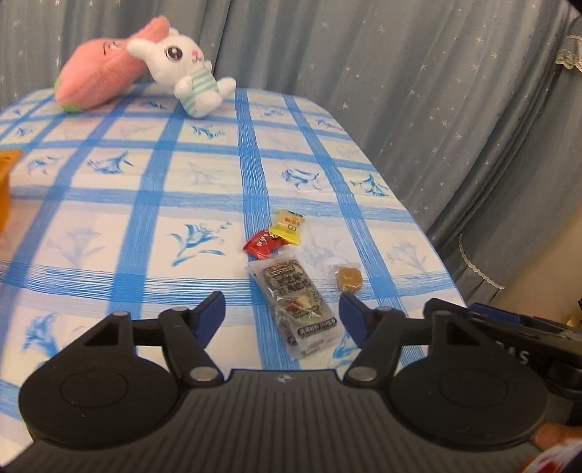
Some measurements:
Is point (159, 110) or point (419, 263) the nearer one? Format: JSON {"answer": "point (419, 263)"}
Is point (107, 187) or point (68, 302) the nearer one? Format: JSON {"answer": "point (68, 302)"}
Is point (310, 333) or point (136, 200) the nearer one? Format: JSON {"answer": "point (310, 333)"}
I need the actual distance from point (281, 201) to point (107, 187), not the on-screen one. (in inches) Format: JSON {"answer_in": 7.9}
